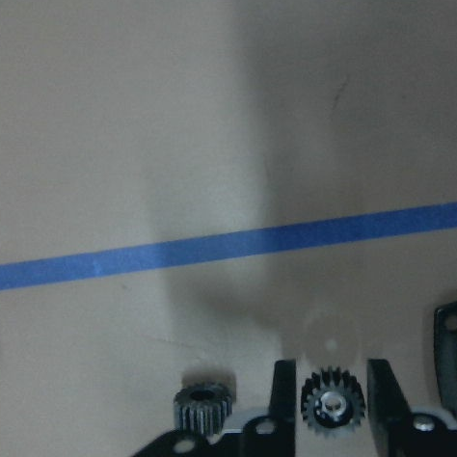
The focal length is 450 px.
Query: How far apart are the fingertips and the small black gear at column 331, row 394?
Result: 0.4 inches.
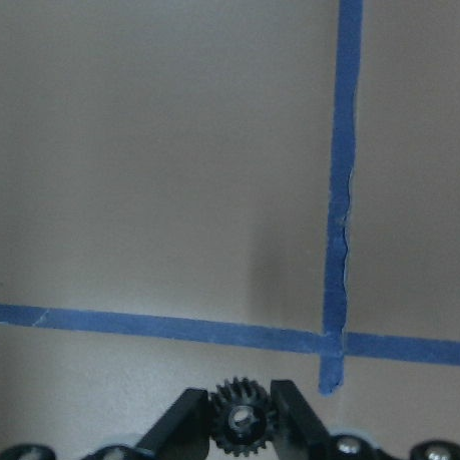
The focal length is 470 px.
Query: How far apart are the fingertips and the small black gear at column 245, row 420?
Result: 1.3 inches.
